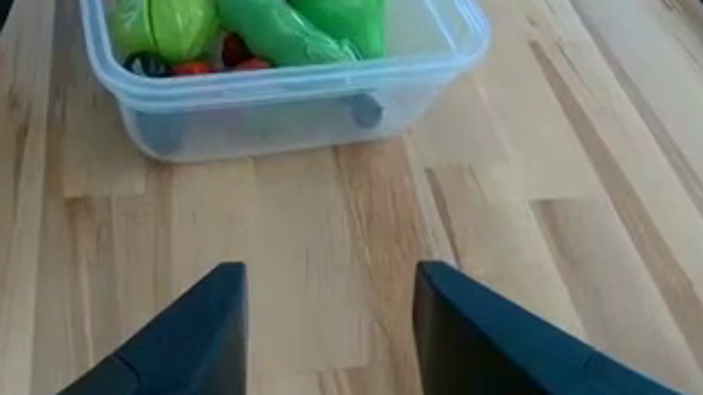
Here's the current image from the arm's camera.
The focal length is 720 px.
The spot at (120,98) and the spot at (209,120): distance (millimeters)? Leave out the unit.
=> 41
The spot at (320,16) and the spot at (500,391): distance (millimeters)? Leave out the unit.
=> 290
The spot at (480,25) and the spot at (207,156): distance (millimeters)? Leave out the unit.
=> 134
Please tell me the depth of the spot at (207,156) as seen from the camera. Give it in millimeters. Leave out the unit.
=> 321
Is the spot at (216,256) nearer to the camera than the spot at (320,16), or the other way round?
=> spot at (216,256)
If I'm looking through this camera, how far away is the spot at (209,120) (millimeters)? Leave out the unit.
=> 302
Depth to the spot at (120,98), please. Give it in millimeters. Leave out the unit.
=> 275
